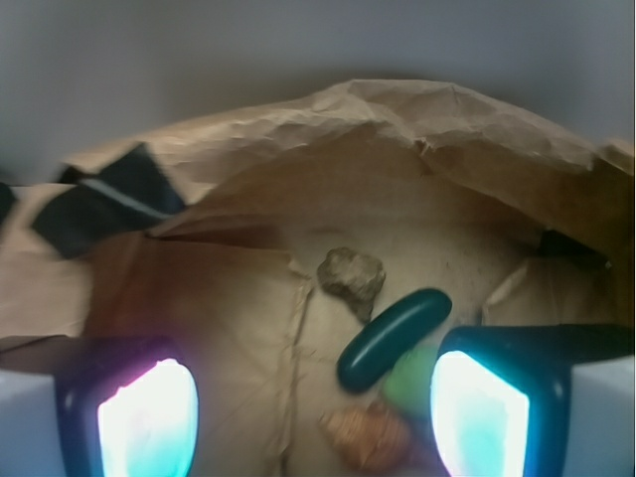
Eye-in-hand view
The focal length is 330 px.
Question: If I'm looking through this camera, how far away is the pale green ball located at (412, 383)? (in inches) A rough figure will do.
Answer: 6 in

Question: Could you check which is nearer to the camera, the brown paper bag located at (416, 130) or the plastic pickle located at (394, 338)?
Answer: the brown paper bag

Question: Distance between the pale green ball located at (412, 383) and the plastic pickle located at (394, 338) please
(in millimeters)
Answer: 23 mm

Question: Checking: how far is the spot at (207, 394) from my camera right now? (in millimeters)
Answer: 172 mm

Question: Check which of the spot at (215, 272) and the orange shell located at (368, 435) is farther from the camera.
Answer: the spot at (215, 272)

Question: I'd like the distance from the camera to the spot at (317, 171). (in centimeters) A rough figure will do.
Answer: 17 cm

